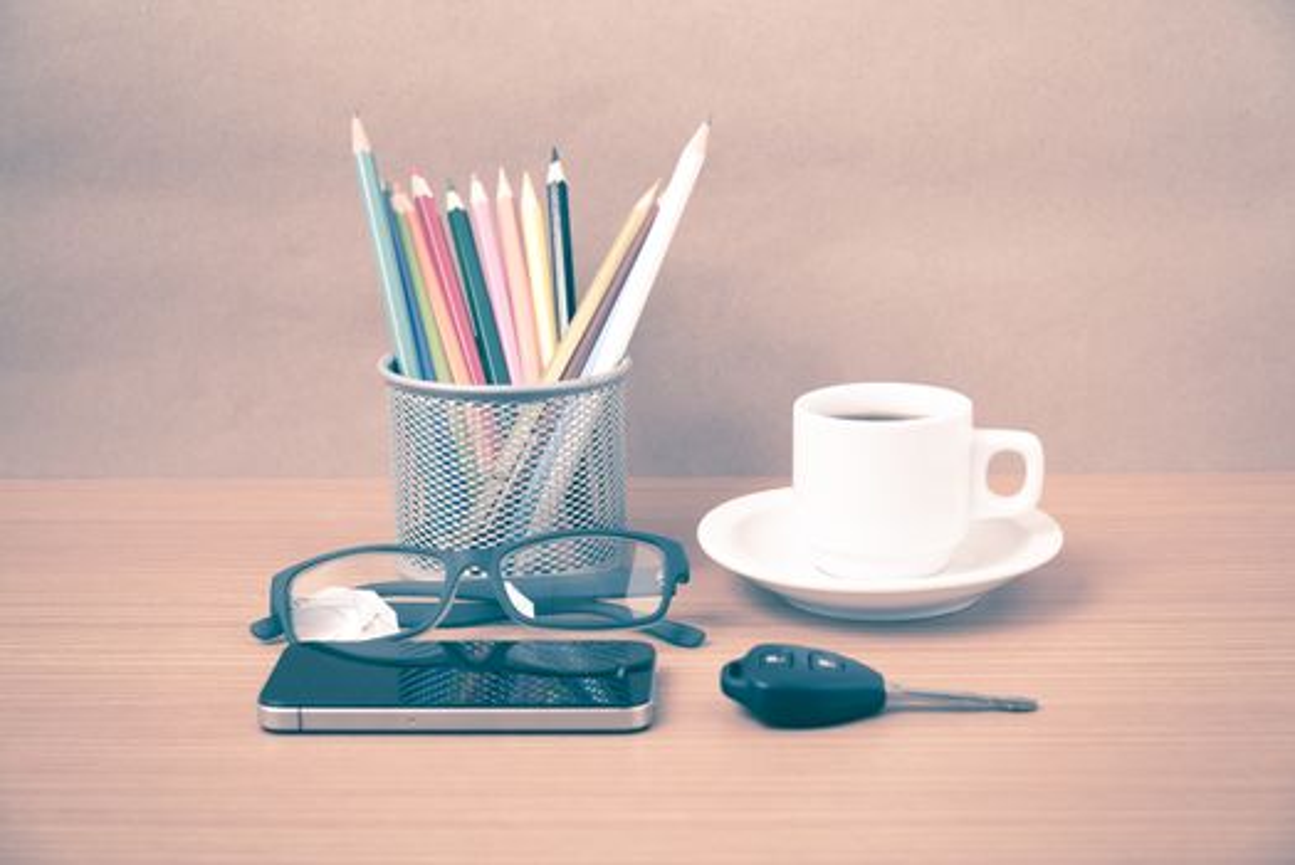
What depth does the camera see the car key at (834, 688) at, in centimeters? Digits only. 70.6
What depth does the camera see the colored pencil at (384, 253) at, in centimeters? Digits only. 80.8
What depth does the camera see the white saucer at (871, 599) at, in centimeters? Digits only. 76.9
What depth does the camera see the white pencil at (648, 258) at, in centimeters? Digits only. 80.8
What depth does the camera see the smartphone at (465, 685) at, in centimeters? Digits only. 72.2
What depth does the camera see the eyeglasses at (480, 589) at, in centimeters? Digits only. 81.1
